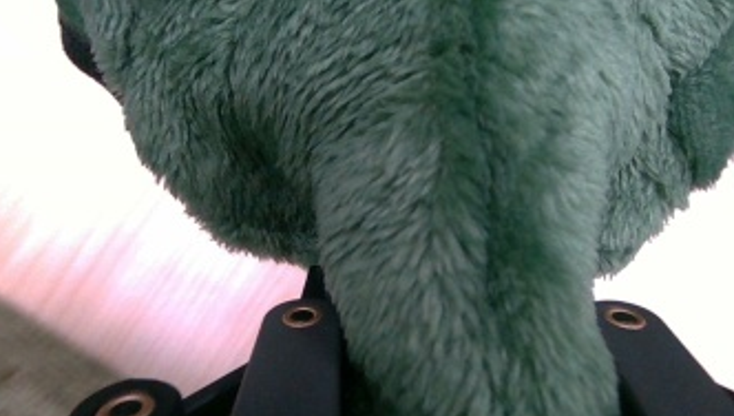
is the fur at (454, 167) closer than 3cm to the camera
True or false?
False
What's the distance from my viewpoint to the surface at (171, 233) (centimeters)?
27.1cm
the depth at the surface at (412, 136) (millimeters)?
68mm
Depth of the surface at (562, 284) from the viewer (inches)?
2.5in
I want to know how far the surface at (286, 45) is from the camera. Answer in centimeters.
7.5cm
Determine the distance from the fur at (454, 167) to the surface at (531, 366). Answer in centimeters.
2.8cm
